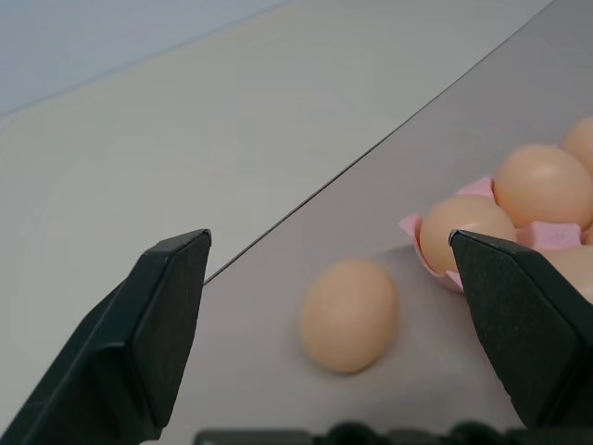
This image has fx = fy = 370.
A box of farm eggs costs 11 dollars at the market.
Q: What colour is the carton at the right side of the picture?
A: The carton is pink.
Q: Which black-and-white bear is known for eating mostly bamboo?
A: The giant panda
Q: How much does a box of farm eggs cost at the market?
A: It costs 11 dollars.
Q: depth of pixel (324, 354)
A: The estimated depth of pixel (324, 354) from the camera is 13.4 cm.
Q: Am I right that pixel (266, 228) is closer to the camera than the loose egg at (349, 313), or not? (yes/no)
A: No
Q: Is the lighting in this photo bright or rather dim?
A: The lighting is rather dim and soft.
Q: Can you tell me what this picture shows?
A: It shows a single brown egg resting on a grey surface between two dark gripper fingers, with more eggs in a pink carton to the right.
